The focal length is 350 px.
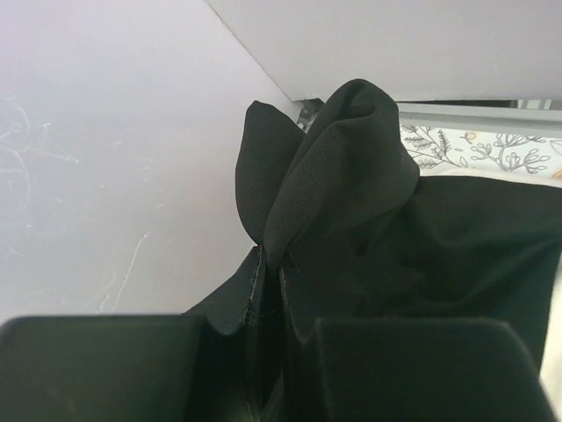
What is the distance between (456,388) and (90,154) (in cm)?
29.3

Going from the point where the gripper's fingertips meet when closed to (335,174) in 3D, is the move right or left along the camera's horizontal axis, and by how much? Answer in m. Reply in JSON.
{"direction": "right", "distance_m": 0.027}

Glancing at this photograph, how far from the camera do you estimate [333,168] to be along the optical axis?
141mm

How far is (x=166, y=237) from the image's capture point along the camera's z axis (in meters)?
0.34

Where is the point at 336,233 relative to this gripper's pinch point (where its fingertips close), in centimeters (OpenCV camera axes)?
(3.1, -0.9, 1.2)

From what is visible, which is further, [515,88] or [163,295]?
[163,295]

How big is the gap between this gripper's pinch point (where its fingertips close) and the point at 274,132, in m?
0.05

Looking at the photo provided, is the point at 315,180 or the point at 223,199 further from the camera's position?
the point at 223,199

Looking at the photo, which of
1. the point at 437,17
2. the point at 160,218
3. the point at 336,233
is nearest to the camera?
the point at 336,233

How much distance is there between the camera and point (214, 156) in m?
0.36

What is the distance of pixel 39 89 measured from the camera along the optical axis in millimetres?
234

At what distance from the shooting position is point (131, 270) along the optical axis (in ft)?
1.03

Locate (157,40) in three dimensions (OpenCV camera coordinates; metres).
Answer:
(-0.099, -0.148, 0.291)

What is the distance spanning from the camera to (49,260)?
26.0cm

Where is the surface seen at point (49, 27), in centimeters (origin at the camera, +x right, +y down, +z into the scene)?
(-15.3, -12.7, 23.1)

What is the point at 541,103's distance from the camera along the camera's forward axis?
28.6cm

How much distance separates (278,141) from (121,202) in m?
0.20

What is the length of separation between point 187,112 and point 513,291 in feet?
0.96

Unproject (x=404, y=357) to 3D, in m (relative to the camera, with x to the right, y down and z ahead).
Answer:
(0.012, 0.013, 0.032)

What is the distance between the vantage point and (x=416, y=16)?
252 mm

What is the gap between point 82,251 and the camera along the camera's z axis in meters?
0.28

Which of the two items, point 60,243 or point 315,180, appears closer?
point 315,180

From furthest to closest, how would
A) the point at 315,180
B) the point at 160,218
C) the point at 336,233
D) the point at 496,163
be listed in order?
the point at 160,218, the point at 496,163, the point at 336,233, the point at 315,180

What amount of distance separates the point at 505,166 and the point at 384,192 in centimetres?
17.3

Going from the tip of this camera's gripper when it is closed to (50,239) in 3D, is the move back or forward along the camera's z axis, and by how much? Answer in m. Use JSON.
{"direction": "forward", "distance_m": 0.108}

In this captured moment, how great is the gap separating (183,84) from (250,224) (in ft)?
0.75
